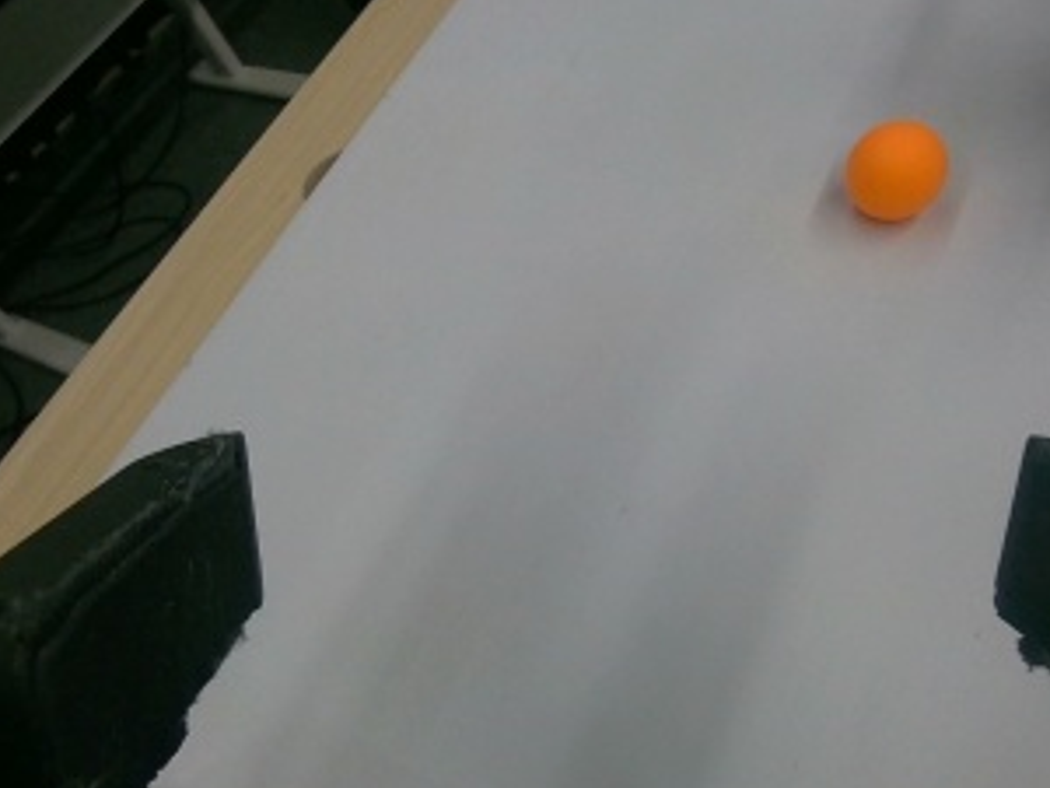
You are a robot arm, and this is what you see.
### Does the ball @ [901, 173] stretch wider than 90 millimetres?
Nope.

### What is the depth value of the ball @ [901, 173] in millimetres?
306

